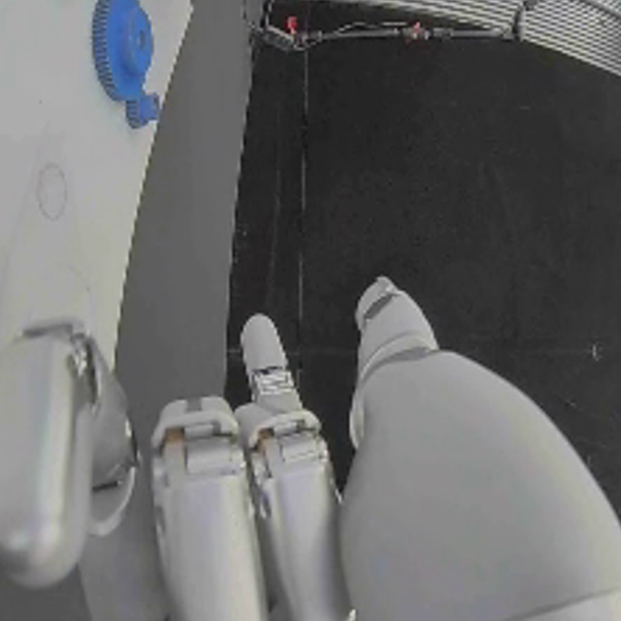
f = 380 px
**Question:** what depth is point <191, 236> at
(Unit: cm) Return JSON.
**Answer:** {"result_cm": 41.8}

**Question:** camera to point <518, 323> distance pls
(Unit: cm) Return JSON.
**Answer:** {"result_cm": 89.0}

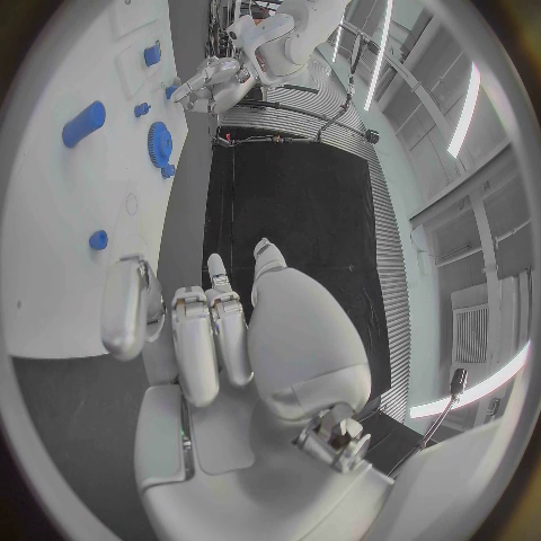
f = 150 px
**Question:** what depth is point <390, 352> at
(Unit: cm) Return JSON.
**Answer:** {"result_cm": 100.7}

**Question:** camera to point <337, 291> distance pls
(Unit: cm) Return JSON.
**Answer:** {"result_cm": 98.4}

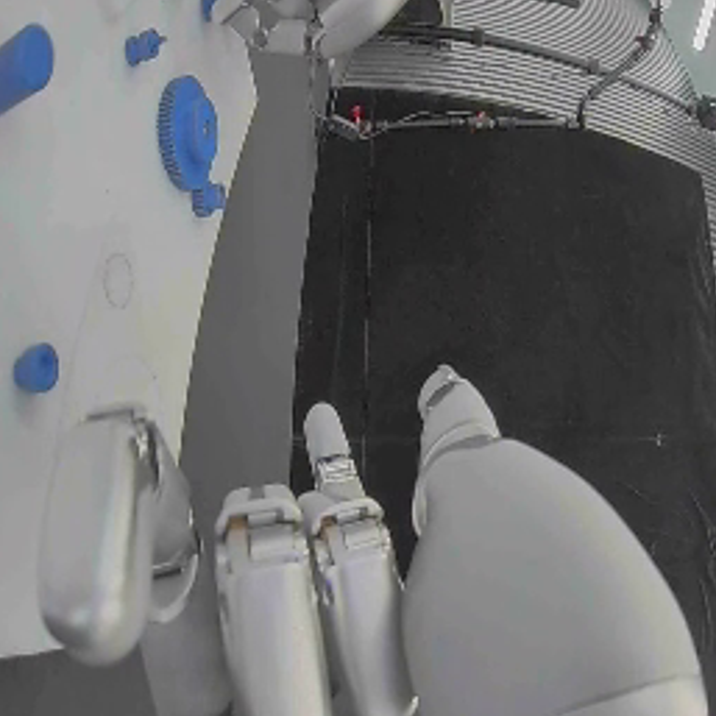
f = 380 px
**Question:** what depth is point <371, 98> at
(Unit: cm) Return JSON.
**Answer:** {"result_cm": 98.5}

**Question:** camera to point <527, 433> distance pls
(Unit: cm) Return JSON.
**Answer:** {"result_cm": 85.0}

